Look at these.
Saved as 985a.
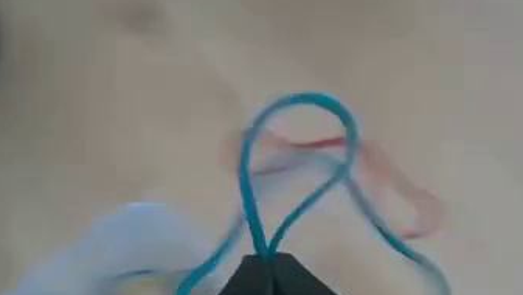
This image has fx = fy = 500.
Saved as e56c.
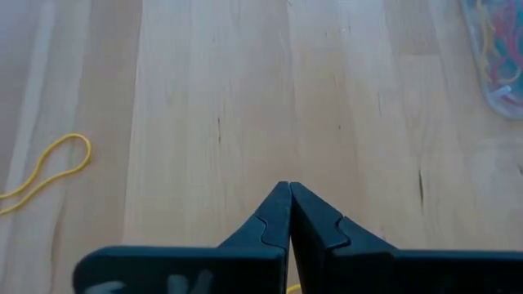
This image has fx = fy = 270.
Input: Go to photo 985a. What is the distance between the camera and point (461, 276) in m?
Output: 0.298 metres.
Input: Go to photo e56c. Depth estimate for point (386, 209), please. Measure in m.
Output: 0.206 metres.
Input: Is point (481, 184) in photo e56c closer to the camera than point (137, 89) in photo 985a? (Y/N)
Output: Y.
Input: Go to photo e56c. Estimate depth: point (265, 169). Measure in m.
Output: 0.214 metres.
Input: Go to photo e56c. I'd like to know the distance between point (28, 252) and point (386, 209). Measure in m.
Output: 0.273 metres.
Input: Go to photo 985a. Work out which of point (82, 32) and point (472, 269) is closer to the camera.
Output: Point (472, 269).
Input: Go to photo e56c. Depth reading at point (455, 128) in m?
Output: 0.223 metres.
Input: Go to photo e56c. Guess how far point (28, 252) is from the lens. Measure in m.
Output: 0.196 metres.
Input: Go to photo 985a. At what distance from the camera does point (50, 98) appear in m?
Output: 0.358 metres.
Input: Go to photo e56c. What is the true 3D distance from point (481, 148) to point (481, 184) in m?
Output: 0.031 metres.
